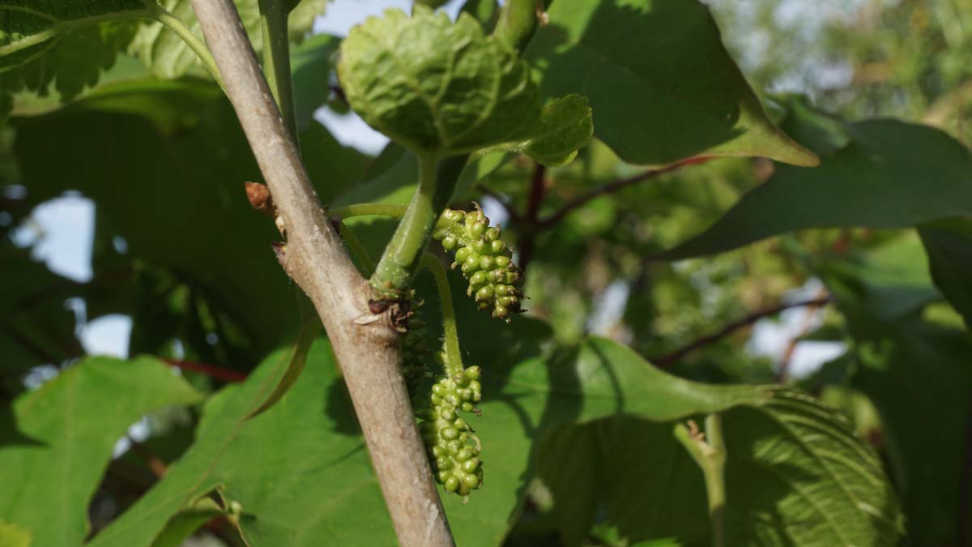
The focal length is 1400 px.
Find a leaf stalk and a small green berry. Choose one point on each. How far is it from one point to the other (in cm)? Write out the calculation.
Leaf stalk: at (416, 225), depth ≈ 19.8 cm
Small green berry: at (482, 260), depth ≈ 20.9 cm
Offset across the image ≈ 1.0 cm
Depth offset = 20.9 - 19.8 = 1.1 cm
Total distance = √(offset across the image² + depth offset²) = √(1.0² + 1.1²) = 1.5 cm
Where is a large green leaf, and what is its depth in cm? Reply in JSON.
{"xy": [762, 479], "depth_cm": 32.9}
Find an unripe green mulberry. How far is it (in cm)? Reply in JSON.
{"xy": [453, 431], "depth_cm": 20.8}
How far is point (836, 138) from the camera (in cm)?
35.1
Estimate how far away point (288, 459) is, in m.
0.299
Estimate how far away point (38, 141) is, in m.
0.440
